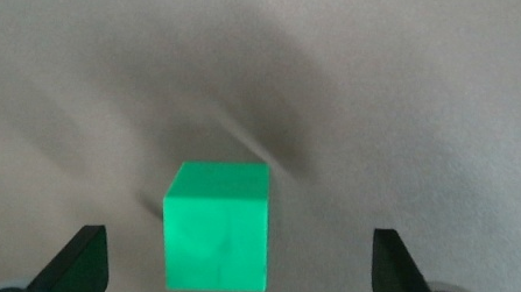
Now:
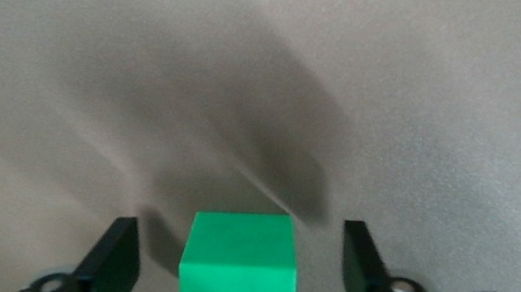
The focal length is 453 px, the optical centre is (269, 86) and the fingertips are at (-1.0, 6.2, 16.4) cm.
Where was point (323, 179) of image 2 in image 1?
[310, 143]
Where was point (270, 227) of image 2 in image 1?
[249, 172]
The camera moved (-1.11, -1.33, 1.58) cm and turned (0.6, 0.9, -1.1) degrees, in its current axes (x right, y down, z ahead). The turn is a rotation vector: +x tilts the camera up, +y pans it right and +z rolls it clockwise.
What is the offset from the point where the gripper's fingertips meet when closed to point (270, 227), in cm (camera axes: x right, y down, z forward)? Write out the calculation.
Match in image 1: (249, 172)
Lens distortion: small
Without the rotation = (249, 172) rotated by (-0.6, -0.9, 1.1) degrees = (240, 177)
Disparity in y = 177 − 227 = -50 px
Pixels from centre = 177 − 86 = 91 px
Depth = (focal length × move down − pixels from centre × move ahead) / disparity = (453 × (-1.33) − 91 × 1.58) / (-50) = (-602.49 − 143.78) / (-50) = -746.27 / (-50) = 14.9 cm
Right of the camera = (x − centre x) × depth / focal length = (270 − 269) × 14.9 / 453 = 0.0 cm
Down from the camera = (y − centre y) × depth / focal length = (227 − 86) × 14.9 / 453 = 4.6 cm
Offset = (right, down, depth) − fingertips = (0.0, 4.6, 14.9) − (-1.0, 6.2, 16.4) = (1.0, -1.6, -1.5) cm
Between the fingers? maybe
